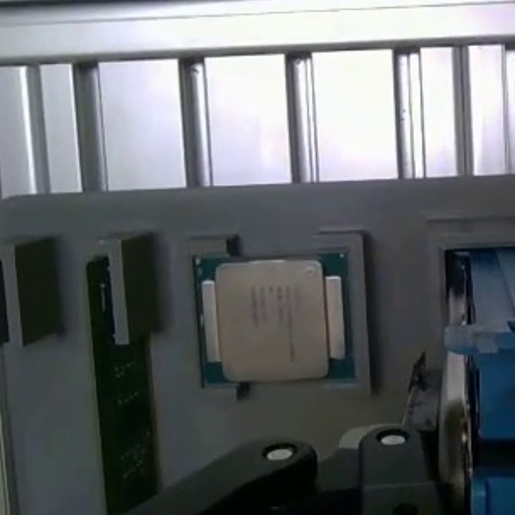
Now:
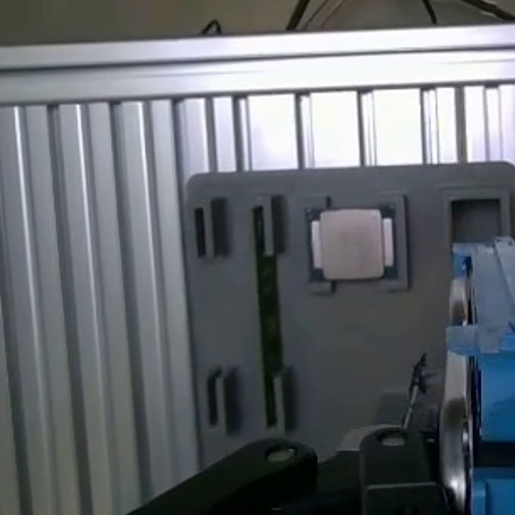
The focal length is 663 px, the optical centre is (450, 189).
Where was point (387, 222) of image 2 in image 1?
[334, 281]
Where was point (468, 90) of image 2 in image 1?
[476, 53]
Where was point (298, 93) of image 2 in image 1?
[185, 59]
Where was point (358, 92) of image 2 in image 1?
[289, 56]
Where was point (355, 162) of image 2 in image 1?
[284, 178]
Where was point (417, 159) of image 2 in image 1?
[390, 172]
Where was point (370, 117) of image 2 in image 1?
[309, 99]
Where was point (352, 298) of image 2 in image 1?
[277, 407]
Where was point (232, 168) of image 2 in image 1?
[74, 186]
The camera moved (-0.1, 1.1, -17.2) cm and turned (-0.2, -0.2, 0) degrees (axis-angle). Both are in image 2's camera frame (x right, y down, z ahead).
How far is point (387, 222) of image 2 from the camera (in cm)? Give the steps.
Match in image 1: (334, 281)
Lens distortion: small
With the camera's turn undone = (334, 281) rotated by (0.2, 0.2, 0) degrees = (336, 279)
Disparity in y = 279 - 222 = 57 px
Pixels from centre = 279 - 189 = 90 px
Depth = (focal length * move down - pixels from centre * move ahead) / disparity = (663 * 1.1 - 90 * (-17.2)) / 57 = (729.3 - (-1548)) / 57 = 2277.3 / 57 = 40.0 cm
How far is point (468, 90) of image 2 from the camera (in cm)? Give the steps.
Match in image 1: (476, 53)
Lens distortion: small
With the camera's turn undone = (476, 53) rotated by (0.2, 0.2, 0) degrees = (478, 51)
Disparity in y = 51 - 90 = -39 px
Pixels from centre = 51 - 189 = -138 px
Depth = (focal length * move down - pixels from centre * move ahead) / disparity = (663 * 1.1 - (-138) * (-17.2)) / (-39) = (729.3 - 2373.6) / (-39) = -1644.3 / (-39) = 42.2 cm
